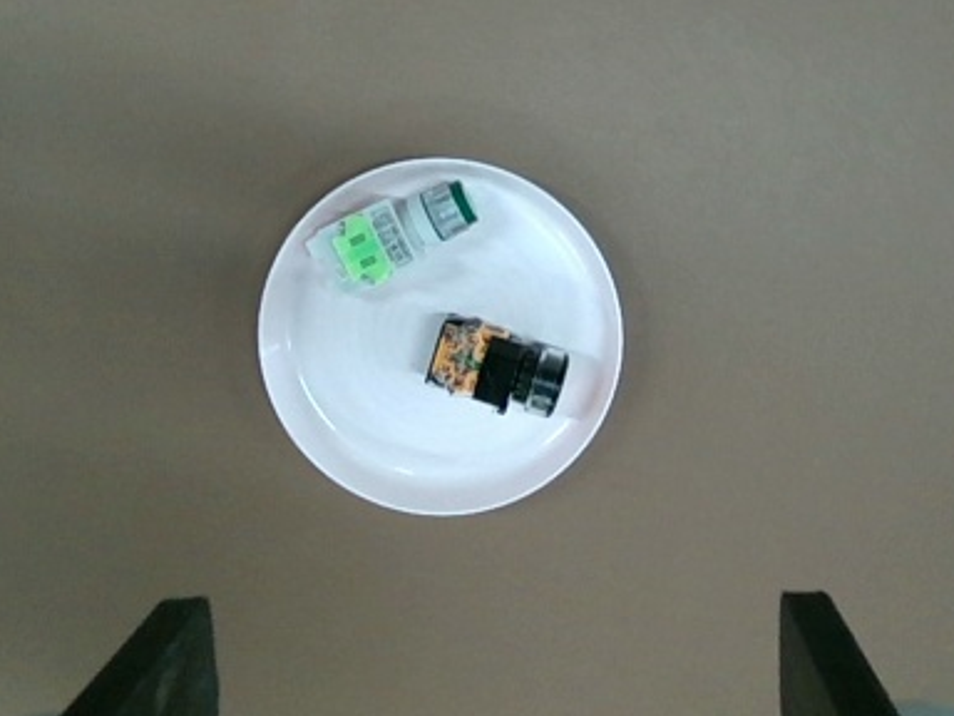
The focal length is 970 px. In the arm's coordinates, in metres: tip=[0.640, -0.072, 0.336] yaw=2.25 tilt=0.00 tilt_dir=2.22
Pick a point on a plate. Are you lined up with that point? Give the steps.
Plate: pixel (346, 351)
Spot straight below the gripper: (530, 302)
Gap right in the picture: about -0.096 m
Gap up in the picture: about -0.025 m
Picture right, in the arm's axes = (cos(yaw), sin(yaw)) = (cos(2.25), sin(2.25)) = (-0.628, 0.778)
Picture up, in the arm's axes = (-sin(yaw), cos(yaw)) = (-0.778, -0.628)
Move = gap right * picture right + gap up * picture up = -0.096 * (-0.628, 0.778) + (-0.025) * (-0.778, -0.628) = (0.080, -0.059) m
Goal = tip + move = (0.640, -0.072) + (0.080, -0.059) = (0.720, -0.131) m
Length of the move = sqrt(0.080^2 + (-0.059)^2) = 0.099 m
Lined up (within 0.02 m)? 0.099 >= 0.02, so no
